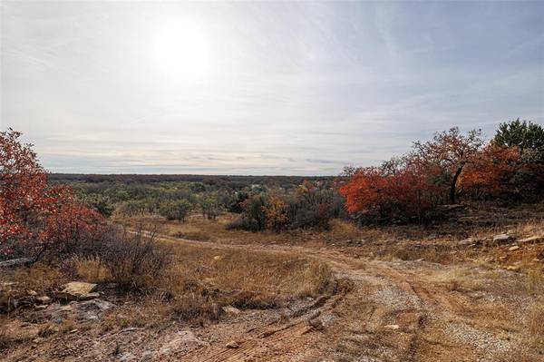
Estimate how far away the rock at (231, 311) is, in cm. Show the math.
Endpoints: (222, 307), (239, 314)
Actual span ≈ 35.0 cm
Span in the image = √((239 − 222)² + (314 − 307)²) = 18 px
Focal length ≈ 330 px
Distance from the camera = focal length × actual span ÷ span in the image = 330 × 35.0 ÷ 18 = 641.7 cm
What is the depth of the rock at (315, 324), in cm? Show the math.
Endpoints: (308, 324), (323, 324)
Actual span ≈ 24.6 cm
Span in the image = 323 − 308 = 15 px
Distance from the camera = focal length × actual span ÷ span in the image = 330 × 24.6 ÷ 15 = 541.2 cm
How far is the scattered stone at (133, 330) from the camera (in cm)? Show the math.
Endpoints: (120, 330), (143, 328)
Actual span ≈ 35.8 cm
Span in the image = √((143 − 120)² + (330 − 328)²) = 23 px
Distance from the camera = focal length × actual span ÷ span in the image = 330 × 35.8 ÷ 23 = 513.7 cm
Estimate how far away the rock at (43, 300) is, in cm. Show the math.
Endpoints: (35, 300), (51, 299)
Actual span ≈ 28.0 cm
Span in the image = √((51 − 35)² + (300 − 299)²) = 16 px
Distance from the camera = focal length × actual span ÷ span in the image = 330 × 28.0 ÷ 16 = 577.5 cm
